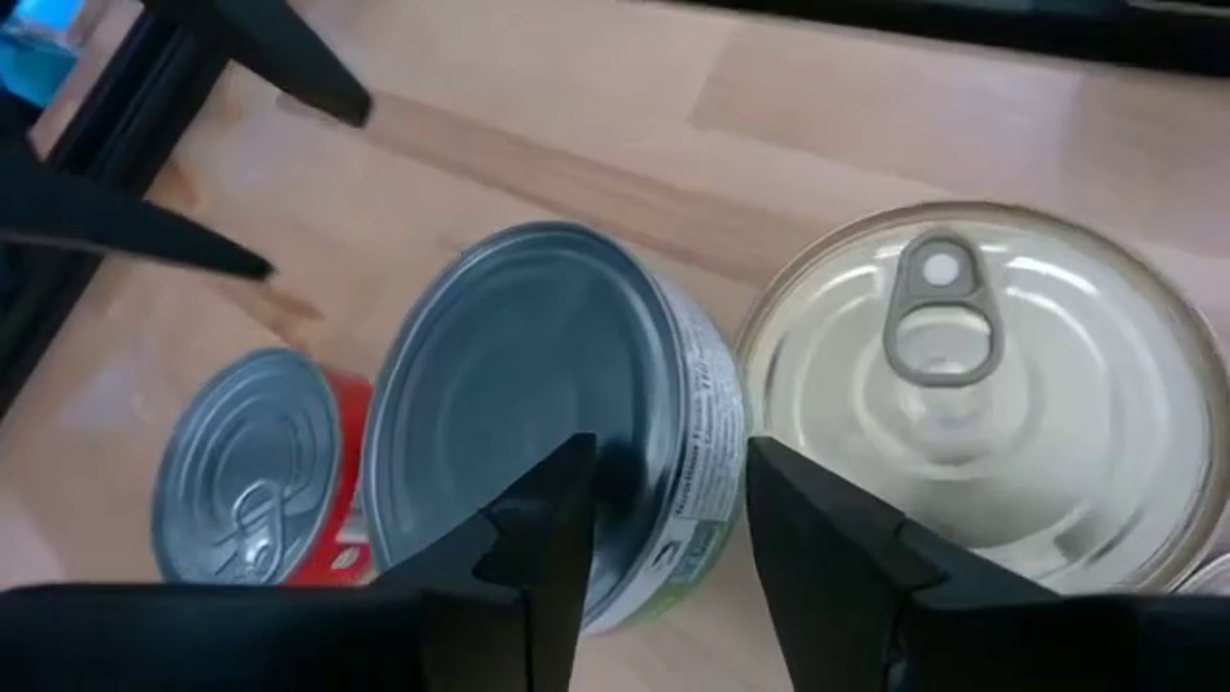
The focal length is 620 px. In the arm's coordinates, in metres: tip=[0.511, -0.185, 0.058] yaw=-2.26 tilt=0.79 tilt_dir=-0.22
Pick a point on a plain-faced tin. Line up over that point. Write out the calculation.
Plain-faced tin: at (539, 385)
Going straight down, the gripper lands at: (678, 459)
Offset right in the image ≈ -0.024 m
Offset up in the image ≈ 0.015 m
Image right, in the arm's axes = (cos(yaw), sin(yaw)) = (cos(-2.26), sin(-2.26)) = (-0.636, -0.772)
Image up, in the arm's axes = (-sin(yaw), cos(yaw)) = (0.772, -0.636)
Move = offset right × image right + offset up × image up = -0.024 × (-0.636, -0.772) + 0.015 × (0.772, -0.636) = (0.027, 0.009) m
Goal = tip + move = (0.511, -0.185) + (0.027, 0.009) = (0.538, -0.176) m
Distance to move = √(0.027² + 0.009²) = 0.028 m
Already lined up (within 0.02 m)? 0.028 ≥ 0.02, so no
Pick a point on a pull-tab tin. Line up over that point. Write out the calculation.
Pull-tab tin: at (961, 375)
Going straight down, the gripper lands at: (678, 459)
Offset right in the image ≈ 0.048 m
Offset up in the image ≈ 0.017 m
Image right, in the arm's axes = (cos(yaw), sin(yaw)) = (cos(-2.26), sin(-2.26)) = (-0.636, -0.772)
Image up, in the arm's axes = (-sin(yaw), cos(yaw)) = (0.772, -0.636)
Move = offset right × image right + offset up × image up = 0.048 × (-0.636, -0.772) + 0.017 × (0.772, -0.636) = (-0.017, -0.048) m
Goal = tip + move = (0.511, -0.185) + (-0.017, -0.048) = (0.494, -0.233) m
Distance to move = √((-0.017)² + (-0.048)²) = 0.051 m
Already lined up (within 0.02 m)? 0.051 ≥ 0.02, so no
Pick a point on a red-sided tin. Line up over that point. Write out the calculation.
Red-sided tin: at (252, 479)
Going straight down, the gripper lands at: (678, 459)
Offset right in the image ≈ -0.159 m
Offset up in the image ≈ 0.010 m, ignoring height (the point only appears below the landing spot because of the viewpoint)
Image right, in the arm's axes = (cos(yaw), sin(yaw)) = (cos(-2.26), sin(-2.26)) = (-0.636, -0.772)
Image up, in the arm's axes = (-sin(yaw), cos(yaw)) = (0.772, -0.636)
Move = offset right × image right + offset up × image up = -0.159 × (-0.636, -0.772) + 0.010 × (0.772, -0.636) = (0.109, 0.116) m
Goal = tip + move = (0.511, -0.185) + (0.109, 0.116) = (0.620, -0.069) m
Distance to move = √(0.109² + 0.116²) = 0.159 m
Already lined up (within 0.02 m)? 0.159 ≥ 0.02, so no
